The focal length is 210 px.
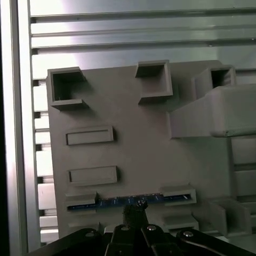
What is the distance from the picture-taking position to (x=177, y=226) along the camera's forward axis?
0.23 m

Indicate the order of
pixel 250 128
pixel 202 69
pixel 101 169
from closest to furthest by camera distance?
1. pixel 250 128
2. pixel 101 169
3. pixel 202 69

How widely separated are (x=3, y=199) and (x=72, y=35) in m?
1.04

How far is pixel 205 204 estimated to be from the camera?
0.837 ft

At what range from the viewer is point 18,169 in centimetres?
25.2

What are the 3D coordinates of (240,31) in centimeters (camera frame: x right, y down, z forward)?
(14.4, -12.3, 27.4)

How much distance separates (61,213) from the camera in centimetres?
24.6

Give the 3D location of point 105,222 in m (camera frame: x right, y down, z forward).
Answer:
(-0.027, 0.112, 0.247)

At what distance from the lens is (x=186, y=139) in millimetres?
257

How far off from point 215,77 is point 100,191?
0.611ft

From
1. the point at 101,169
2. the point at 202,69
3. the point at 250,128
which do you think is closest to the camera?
the point at 250,128

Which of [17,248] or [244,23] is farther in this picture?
[244,23]

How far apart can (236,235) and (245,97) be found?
16.6 centimetres

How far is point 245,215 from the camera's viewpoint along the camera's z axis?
21.8 cm

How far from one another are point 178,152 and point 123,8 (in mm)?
193

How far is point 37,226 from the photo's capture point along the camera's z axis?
0.25 metres

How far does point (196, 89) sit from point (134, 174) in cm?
12.5

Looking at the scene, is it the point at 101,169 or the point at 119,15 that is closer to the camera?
the point at 101,169

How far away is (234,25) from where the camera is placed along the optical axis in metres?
0.27

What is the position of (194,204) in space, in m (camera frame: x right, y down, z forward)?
(0.080, 0.092, 0.255)

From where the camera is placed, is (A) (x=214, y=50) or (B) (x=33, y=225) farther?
(A) (x=214, y=50)

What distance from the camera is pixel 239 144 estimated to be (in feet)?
0.88

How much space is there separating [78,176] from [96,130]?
5.7cm
